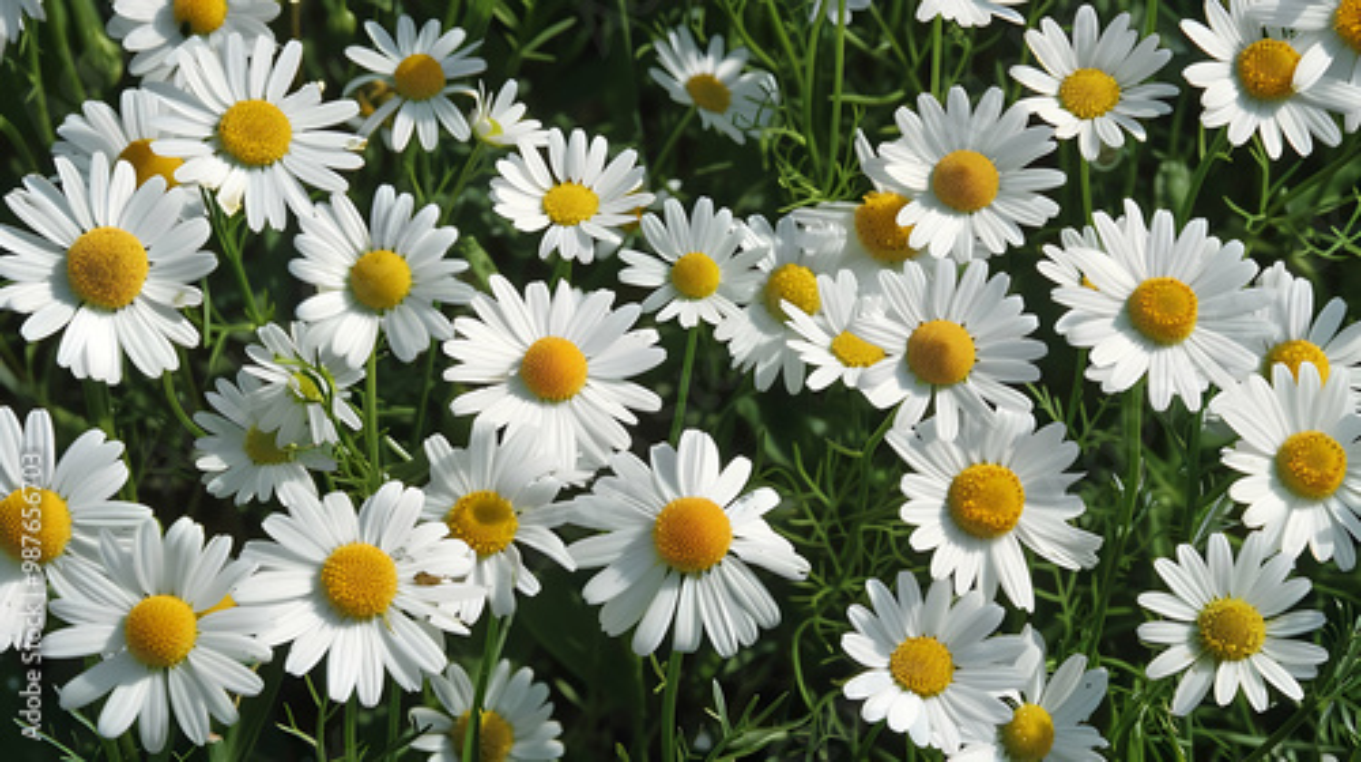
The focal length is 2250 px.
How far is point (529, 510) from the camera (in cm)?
41.7
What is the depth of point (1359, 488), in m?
0.433
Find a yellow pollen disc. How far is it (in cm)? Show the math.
Location: (692, 534)
Endpoints: (654, 540), (730, 529)
Apparent span = √((730 − 654)² + (540 − 529)²) = 77 px
Physical span ≈ 1.4 cm
Distance = focal length × physical span ÷ apparent span = 2250 × 1.4 ÷ 77 = 40.9 cm
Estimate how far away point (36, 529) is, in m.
0.404
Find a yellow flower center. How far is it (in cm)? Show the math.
Location: (107, 268)
Endpoints: (66, 262), (148, 270)
Apparent span = √((148 − 66)² + (270 − 262)²) = 82 px
Physical span ≈ 1.5 cm
Distance = focal length × physical span ÷ apparent span = 2250 × 1.5 ÷ 82 = 41.2 cm
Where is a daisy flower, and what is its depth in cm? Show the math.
Location: (360, 589)
Endpoints: (257, 540), (466, 632)
Apparent span = √((466 − 257)² + (632 − 540)²) = 228 px
Physical span ≈ 4.1 cm
Distance = focal length × physical span ÷ apparent span = 2250 × 4.1 ÷ 228 = 40.5 cm
